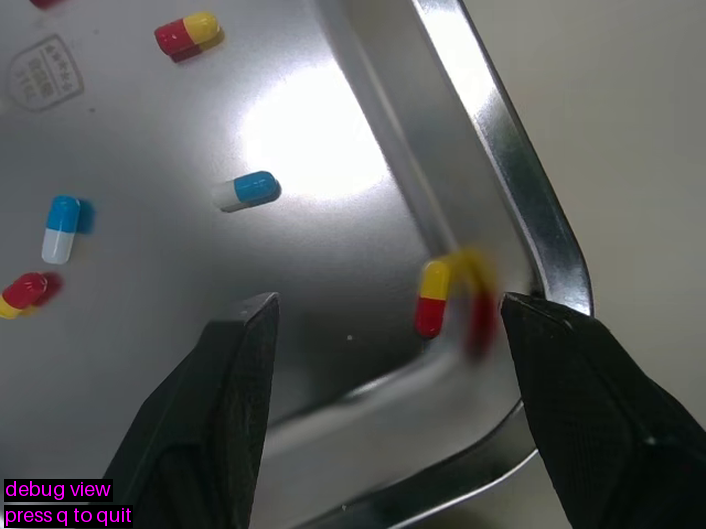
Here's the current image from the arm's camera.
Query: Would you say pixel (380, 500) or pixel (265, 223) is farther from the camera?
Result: Pixel (265, 223).
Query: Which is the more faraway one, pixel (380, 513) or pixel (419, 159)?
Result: Pixel (419, 159).
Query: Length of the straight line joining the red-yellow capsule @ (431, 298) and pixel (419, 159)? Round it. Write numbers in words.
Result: Four centimetres.
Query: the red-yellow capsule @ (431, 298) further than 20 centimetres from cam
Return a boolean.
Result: False
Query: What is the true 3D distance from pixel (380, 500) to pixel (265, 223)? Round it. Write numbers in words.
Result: Eight centimetres.
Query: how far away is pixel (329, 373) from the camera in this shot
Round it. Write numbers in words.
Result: Thirteen centimetres.
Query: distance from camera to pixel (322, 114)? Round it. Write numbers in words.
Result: Thirteen centimetres.
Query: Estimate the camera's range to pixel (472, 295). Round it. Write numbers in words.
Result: Twelve centimetres.
